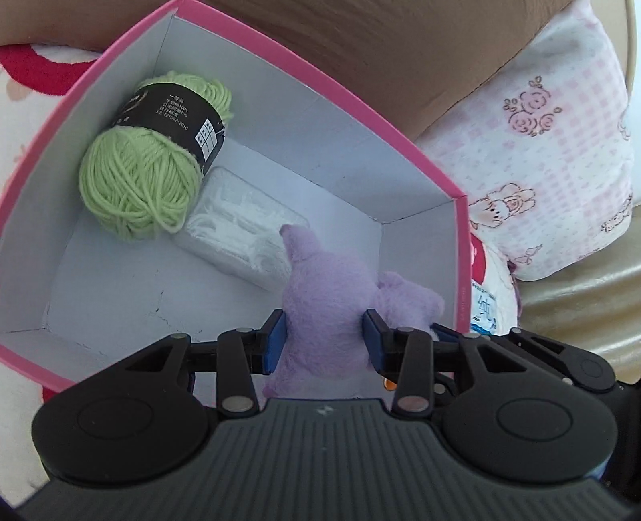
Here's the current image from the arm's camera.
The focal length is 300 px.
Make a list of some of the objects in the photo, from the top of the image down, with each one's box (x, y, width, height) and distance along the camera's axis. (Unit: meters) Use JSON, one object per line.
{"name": "pink and white box", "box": [0, 0, 471, 391], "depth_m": 0.142}
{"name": "green yarn ball", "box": [79, 71, 154, 169], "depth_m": 0.125}
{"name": "clear plastic case", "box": [174, 167, 134, 124], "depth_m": 0.202}

